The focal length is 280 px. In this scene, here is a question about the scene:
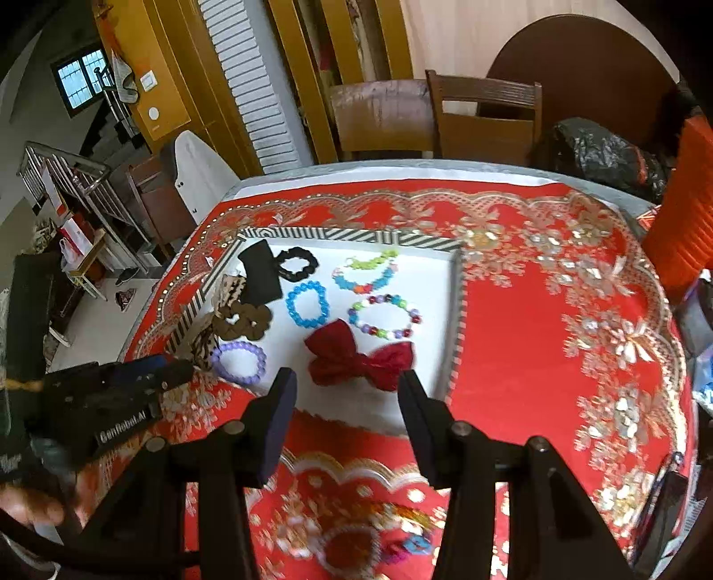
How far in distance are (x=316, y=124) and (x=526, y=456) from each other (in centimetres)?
113.8

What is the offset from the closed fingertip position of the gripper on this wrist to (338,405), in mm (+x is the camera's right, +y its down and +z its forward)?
(-7, 61, 122)

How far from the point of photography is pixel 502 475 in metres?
0.062

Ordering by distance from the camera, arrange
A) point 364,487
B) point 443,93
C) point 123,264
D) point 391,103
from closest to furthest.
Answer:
1. point 364,487
2. point 443,93
3. point 391,103
4. point 123,264

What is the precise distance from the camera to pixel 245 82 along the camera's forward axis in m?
0.749

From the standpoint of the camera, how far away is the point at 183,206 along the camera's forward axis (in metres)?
0.900

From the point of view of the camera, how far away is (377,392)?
251mm

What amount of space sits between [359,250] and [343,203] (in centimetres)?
13.7

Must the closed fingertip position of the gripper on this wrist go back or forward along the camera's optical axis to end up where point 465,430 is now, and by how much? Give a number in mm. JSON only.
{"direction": "back", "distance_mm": 55}

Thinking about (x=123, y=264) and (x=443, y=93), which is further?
(x=123, y=264)

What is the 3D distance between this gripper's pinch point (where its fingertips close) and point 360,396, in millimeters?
134

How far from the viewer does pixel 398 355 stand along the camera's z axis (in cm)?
25.7

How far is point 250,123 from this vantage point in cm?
91.1

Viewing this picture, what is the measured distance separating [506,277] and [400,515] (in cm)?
28.9

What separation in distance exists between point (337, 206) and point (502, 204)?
287 mm

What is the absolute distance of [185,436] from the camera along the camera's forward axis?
257 millimetres

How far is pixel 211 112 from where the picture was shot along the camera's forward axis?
81.6 centimetres

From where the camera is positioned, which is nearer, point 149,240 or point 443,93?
point 443,93

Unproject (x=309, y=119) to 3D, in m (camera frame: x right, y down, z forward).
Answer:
(-0.138, -0.721, 0.882)

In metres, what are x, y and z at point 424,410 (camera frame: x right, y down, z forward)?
(0.029, 0.038, 0.090)

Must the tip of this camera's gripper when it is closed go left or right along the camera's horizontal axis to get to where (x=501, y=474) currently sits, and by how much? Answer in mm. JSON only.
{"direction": "right", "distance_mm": 47}

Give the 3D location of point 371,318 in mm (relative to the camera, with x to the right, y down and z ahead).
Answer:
(30, 15, 301)

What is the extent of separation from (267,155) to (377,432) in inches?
46.64

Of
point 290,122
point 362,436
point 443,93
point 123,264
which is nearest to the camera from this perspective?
point 362,436

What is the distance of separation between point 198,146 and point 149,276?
162.2cm

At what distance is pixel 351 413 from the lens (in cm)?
24.4

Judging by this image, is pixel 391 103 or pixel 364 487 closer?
pixel 364 487
